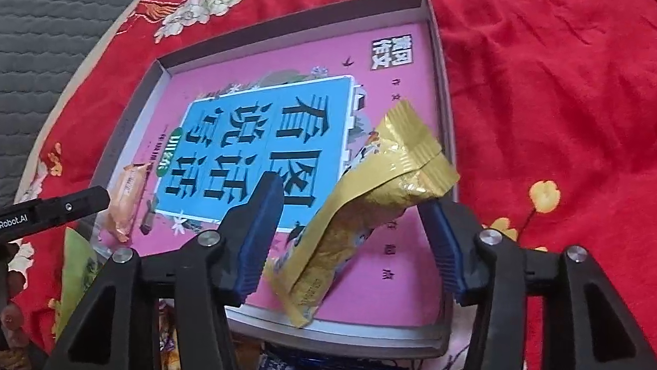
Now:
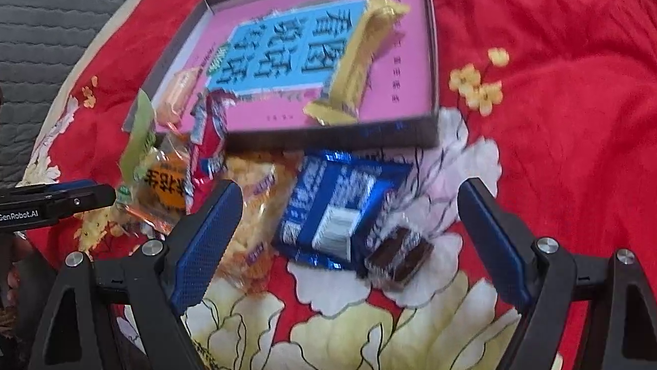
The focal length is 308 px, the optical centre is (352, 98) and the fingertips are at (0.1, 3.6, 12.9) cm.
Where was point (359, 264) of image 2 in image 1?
out of view
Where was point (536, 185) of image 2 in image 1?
out of view
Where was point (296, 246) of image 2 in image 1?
out of view
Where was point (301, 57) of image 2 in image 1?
[260, 176]
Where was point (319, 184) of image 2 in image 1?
out of view
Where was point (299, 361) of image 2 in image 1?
out of view
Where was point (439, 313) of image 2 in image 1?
out of view
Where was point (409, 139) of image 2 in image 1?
[402, 354]
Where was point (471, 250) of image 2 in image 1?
out of view
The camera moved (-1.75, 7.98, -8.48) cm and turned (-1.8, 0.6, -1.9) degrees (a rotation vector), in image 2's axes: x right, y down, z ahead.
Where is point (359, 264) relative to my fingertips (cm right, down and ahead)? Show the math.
Same point in image 1: out of view, so can't triangulate
Estimated depth ≈ 15.1 cm
Right of the camera ≈ 0.4 cm
Down from the camera ≈ 9.1 cm
Offset = (right, down, depth) - fingertips = (0.4, 9.1, 15.1) - (0.1, 3.6, 12.9) = (0.3, 5.5, 2.2) cm
Between the fingers? no
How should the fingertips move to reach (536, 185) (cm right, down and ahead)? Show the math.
Same point in image 1: out of view, so can't triangulate
Estimated depth ≈ 14.0 cm
Right of the camera ≈ 10.0 cm
Down from the camera ≈ 4.7 cm
Offset = (right, down, depth) - fingertips = (10.0, 4.7, 14.0) - (0.1, 3.6, 12.9) = (9.9, 1.1, 1.1) cm
Between the fingers? no
